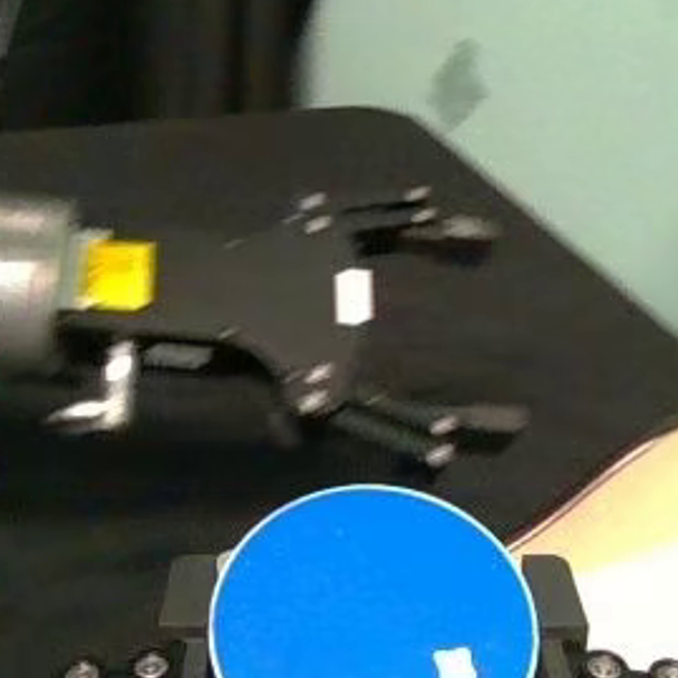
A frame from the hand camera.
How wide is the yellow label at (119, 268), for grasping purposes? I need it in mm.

Looks like 21 mm.

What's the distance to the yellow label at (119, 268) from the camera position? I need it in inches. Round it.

12 in, roughly.

